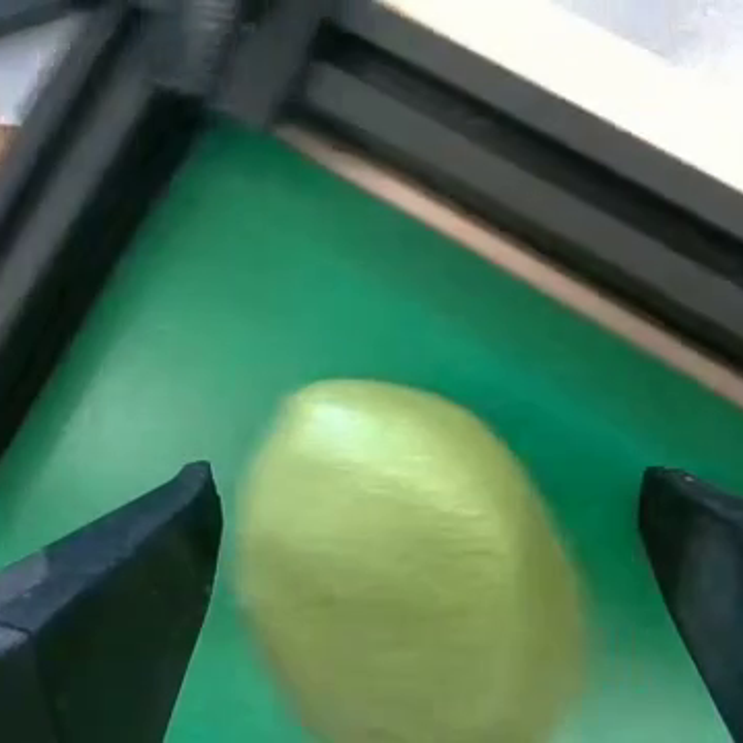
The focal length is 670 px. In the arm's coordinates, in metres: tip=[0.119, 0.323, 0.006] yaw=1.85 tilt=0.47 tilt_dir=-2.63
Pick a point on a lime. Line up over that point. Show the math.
Lime: at (399, 556)
Where the gripper would land: (434, 494)
Offset right in the picture ~ -0.004 m
Offset up in the picture ~ -0.006 m
Picture right, in the arm's axes = (cos(yaw), sin(yaw)) = (cos(1.85), sin(1.85)) = (-0.276, 0.961)
Picture up, in the arm's axes = (-sin(yaw), cos(yaw)) = (-0.961, -0.276)
Move = offset right * picture right + offset up * picture up = -0.004 * (-0.276, 0.961) + (-0.006) * (-0.961, -0.276) = (0.007, -0.002) m
Target = tip + move = (0.119, 0.323) + (0.007, -0.002) = (0.126, 0.321) m
Distance to move = sqrt(0.007**2 + (-0.002)**2) = 0.007 m
Lined up before moving (within 0.02 m)? 0.007 < 0.02, so yes
